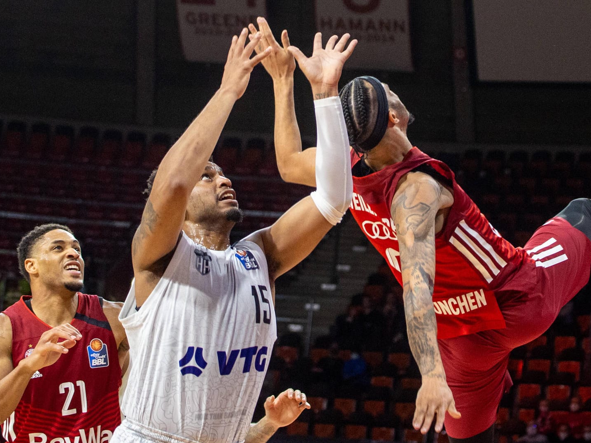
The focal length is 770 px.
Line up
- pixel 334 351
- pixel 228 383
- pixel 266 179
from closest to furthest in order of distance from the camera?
pixel 228 383 < pixel 334 351 < pixel 266 179

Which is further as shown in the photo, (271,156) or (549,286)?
(271,156)

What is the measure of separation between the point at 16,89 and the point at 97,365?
17.3 metres

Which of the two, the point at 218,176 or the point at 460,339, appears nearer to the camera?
the point at 218,176

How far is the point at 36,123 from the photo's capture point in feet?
63.6

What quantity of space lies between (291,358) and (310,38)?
10.5m

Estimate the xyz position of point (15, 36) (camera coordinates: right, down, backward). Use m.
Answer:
(-7.07, -4.66, -19.88)

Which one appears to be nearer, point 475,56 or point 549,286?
point 549,286

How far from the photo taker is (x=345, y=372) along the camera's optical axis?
11112 mm

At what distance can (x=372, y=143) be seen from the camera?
3.87 metres

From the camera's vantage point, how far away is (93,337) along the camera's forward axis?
4.31 m

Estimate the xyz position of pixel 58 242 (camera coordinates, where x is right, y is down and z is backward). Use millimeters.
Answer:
(-1364, 118, -4526)

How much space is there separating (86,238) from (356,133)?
12.1 m

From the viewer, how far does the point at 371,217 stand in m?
4.05

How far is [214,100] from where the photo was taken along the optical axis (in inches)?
114

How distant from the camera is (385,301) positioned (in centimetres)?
1266

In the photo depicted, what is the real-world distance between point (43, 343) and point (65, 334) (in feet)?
0.38

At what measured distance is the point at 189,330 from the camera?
302 centimetres

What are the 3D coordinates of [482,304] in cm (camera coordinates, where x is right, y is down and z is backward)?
(100, 44, -408)

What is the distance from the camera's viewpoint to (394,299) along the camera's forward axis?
39.6ft

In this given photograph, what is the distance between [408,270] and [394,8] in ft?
53.4

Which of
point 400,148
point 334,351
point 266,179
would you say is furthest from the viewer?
point 266,179

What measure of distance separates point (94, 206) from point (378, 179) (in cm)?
1364
